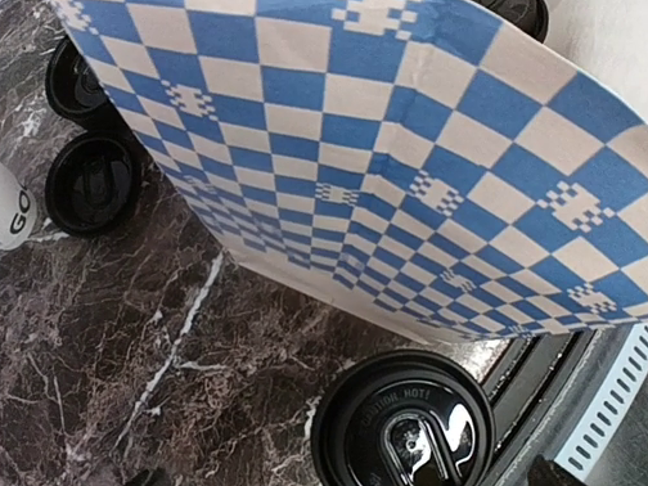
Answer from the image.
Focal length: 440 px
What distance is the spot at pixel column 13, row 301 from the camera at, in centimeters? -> approx. 31.6 cm
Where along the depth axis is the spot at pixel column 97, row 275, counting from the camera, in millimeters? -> approx. 321 mm
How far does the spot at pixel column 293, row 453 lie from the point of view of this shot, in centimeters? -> approx. 28.7 cm
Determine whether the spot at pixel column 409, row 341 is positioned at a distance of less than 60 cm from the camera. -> yep
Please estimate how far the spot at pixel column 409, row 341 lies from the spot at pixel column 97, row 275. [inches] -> approx. 9.7 in
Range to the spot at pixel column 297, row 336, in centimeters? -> approx. 30.9 cm
